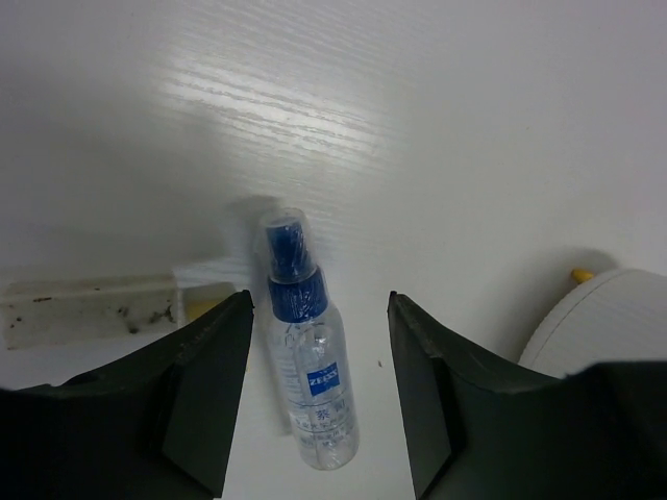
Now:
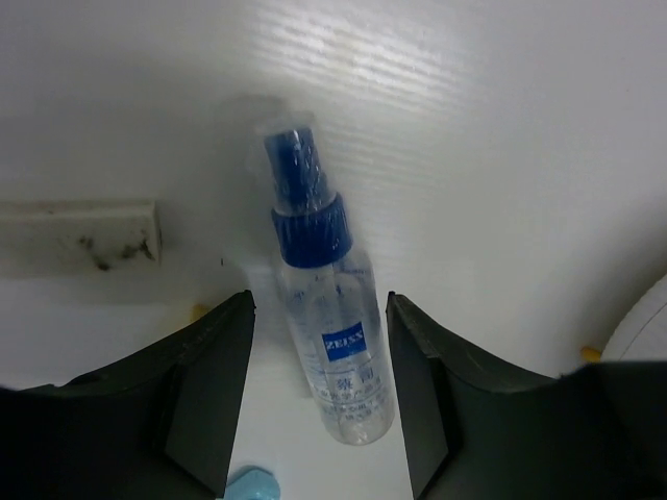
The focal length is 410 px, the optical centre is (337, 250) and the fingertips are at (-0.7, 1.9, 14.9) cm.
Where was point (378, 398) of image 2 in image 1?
[348, 425]
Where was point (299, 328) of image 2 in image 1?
[285, 371]
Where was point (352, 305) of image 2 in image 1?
[329, 349]
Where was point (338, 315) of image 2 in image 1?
[317, 358]
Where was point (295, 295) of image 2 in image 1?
[284, 343]
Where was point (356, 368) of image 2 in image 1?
[332, 400]
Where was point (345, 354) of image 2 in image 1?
[323, 389]
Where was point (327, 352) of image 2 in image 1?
[310, 388]
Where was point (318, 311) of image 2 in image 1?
[302, 355]
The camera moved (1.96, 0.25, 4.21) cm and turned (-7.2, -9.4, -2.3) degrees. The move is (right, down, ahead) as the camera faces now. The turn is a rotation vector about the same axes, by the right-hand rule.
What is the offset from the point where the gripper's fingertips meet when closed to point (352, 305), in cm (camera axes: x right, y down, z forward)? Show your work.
In image 1: (329, 349)
Lens distortion: small
Corrected for the turn = (329, 349) rotated by (7.2, 9.4, 2.3) degrees = (393, 297)
Shift in x = 393 − 352 = 41 px
Pixels from centre = 393 − 337 = 56 px
Depth = (focal length × move right − pixels from centre × move ahead) / shift = (410 × 1.96 − 56 × 4.21) / 41 = (803.6 − 235.76) / 41 = 567.84 / 41 = 13.8 cm
Right of the camera = (x − centre x) × depth / focal length = (352 − 337) × 13.8 / 410 = 0.5 cm
Down from the camera = (y − centre y) × depth / focal length = (305 − 250) × 13.8 / 410 = 1.9 cm
Offset = (right, down, depth) − fingertips = (0.5, 1.9, 13.8) − (-0.7, 1.9, 14.9) = (1.2, 0.0, -1.1) cm
Between the fingers? yes
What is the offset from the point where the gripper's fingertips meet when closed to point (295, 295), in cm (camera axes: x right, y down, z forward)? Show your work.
In image 1: (284, 343)
Lens distortion: small
Corrected for the turn = (284, 343) rotated by (7.2, 9.4, 2.3) degrees = (349, 289)
Shift in x = 349 − 295 = 54 px
Pixels from centre = 349 − 337 = 12 px
Depth = (focal length × move right − pixels from centre × move ahead) / shift = (410 × 1.96 − 12 × 4.21) / 54 = (803.6 − 50.52) / 54 = 753.08 / 54 = 13.9 cm
Right of the camera = (x − centre x) × depth / focal length = (295 − 337) × 13.9 / 410 = -1.4 cm
Down from the camera = (y − centre y) × depth / focal length = (295 − 250) × 13.9 / 410 = 1.5 cm
Offset = (right, down, depth) − fingertips = (-1.4, 1.5, 13.9) − (-0.7, 1.9, 14.9) = (-0.7, -0.4, -1.0) cm
Between the fingers? yes
